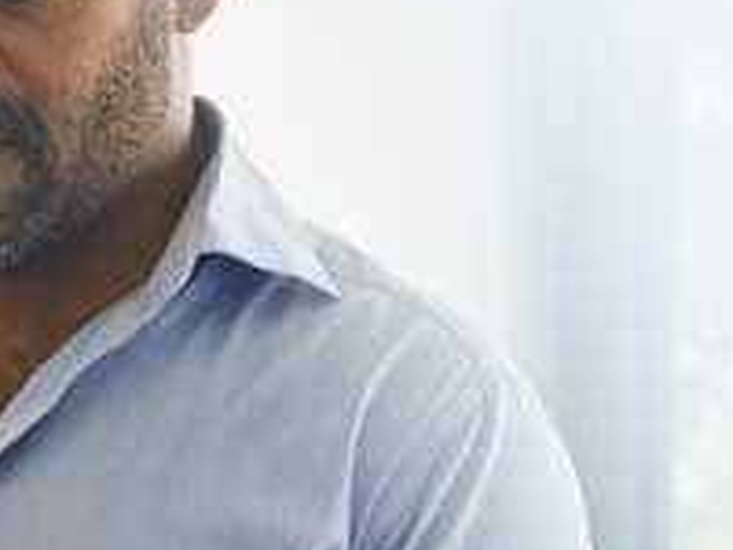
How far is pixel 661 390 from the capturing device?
484 centimetres

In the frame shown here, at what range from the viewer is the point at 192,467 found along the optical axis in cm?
147

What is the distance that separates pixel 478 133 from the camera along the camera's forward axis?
185 inches

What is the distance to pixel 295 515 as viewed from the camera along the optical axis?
1.44m

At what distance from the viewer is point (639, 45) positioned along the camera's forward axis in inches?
190

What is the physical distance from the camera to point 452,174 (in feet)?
15.1

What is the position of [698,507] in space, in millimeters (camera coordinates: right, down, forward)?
(490, 345, 4805)

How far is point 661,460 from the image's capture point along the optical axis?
4.84m

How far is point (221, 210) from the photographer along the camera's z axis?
151 centimetres

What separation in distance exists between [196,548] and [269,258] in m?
0.15

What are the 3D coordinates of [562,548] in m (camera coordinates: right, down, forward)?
(0.09, 0.12, 1.48)

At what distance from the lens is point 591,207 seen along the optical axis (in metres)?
4.91

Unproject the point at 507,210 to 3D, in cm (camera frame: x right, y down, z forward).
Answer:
(21, -10, 478)
